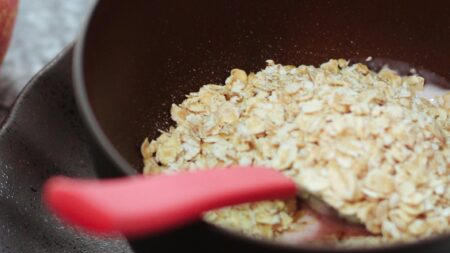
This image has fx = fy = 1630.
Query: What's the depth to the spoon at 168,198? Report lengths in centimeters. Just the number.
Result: 39.9
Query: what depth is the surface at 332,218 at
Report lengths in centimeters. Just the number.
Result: 44.5
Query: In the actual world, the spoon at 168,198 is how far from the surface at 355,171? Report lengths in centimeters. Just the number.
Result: 6.9
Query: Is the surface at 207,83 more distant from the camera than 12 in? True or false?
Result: True
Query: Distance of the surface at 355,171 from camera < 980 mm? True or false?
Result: True
